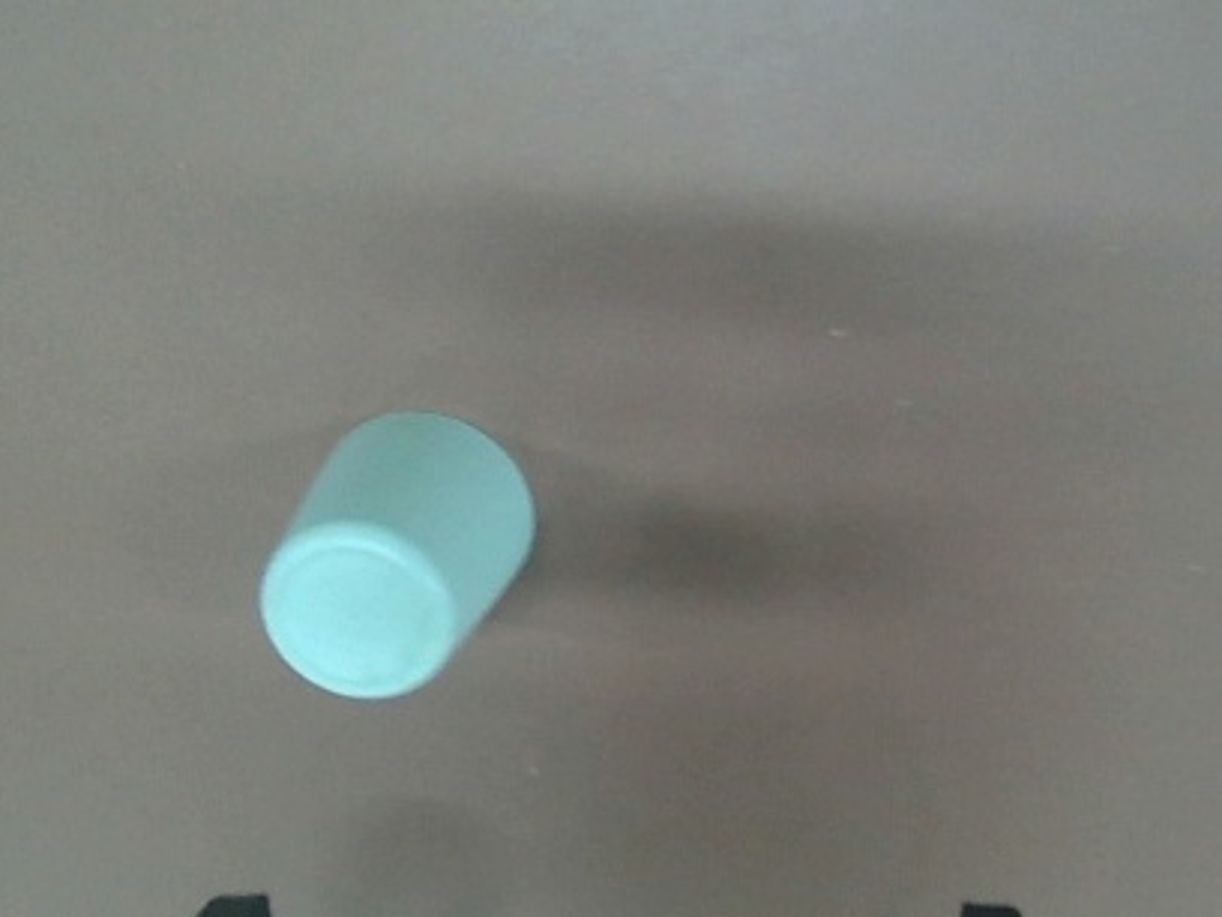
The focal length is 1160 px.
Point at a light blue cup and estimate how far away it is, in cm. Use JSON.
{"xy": [414, 525], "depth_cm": 33.5}
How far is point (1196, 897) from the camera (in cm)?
46.1
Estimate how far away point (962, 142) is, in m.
0.360
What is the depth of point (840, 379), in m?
0.388
